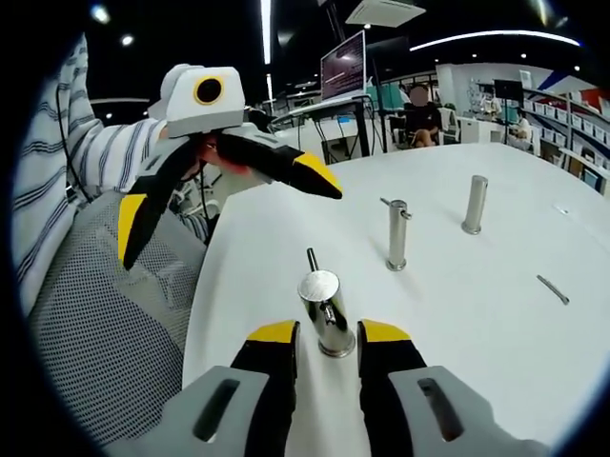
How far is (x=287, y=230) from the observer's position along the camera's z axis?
26.6 centimetres

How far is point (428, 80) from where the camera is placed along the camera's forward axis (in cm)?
375.6

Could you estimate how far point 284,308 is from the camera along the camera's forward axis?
158mm

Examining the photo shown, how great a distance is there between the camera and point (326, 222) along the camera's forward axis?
26.4 centimetres

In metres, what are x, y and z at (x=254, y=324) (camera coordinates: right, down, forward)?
(-0.052, 0.076, 0.149)

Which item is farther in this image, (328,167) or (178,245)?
(328,167)

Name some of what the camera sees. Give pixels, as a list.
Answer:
- loose cotter pin (553, 288)
- mesh chair (106, 325)

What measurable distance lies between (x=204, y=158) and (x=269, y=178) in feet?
0.305

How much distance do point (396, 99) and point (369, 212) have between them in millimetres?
1665

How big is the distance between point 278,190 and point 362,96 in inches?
14.41

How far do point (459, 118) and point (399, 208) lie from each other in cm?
362.1

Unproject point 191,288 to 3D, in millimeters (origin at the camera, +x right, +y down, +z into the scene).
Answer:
(-164, 73, 216)

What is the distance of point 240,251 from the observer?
9.62 inches

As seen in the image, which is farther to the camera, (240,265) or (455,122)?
(455,122)

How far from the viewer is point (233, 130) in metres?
0.166

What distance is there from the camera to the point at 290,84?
4.213 meters

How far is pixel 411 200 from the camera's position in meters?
0.272

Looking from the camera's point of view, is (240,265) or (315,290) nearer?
(315,290)
